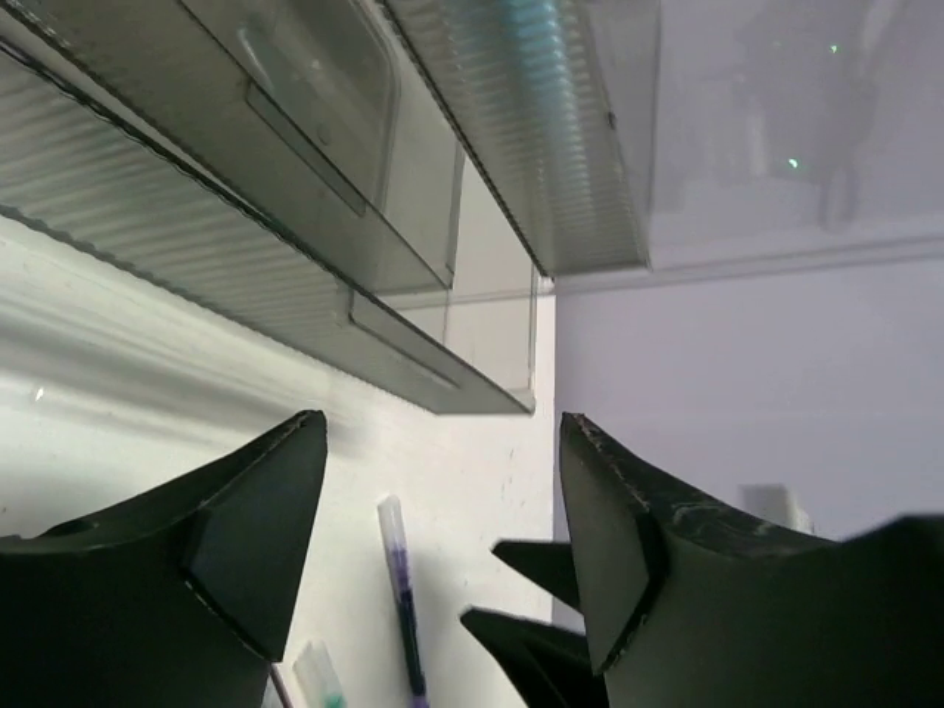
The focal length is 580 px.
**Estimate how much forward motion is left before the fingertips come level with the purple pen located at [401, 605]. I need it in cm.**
2.5 cm

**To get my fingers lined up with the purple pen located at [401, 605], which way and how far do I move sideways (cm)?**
3.1 cm left

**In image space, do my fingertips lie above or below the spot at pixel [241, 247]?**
below

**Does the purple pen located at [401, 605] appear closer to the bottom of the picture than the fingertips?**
yes

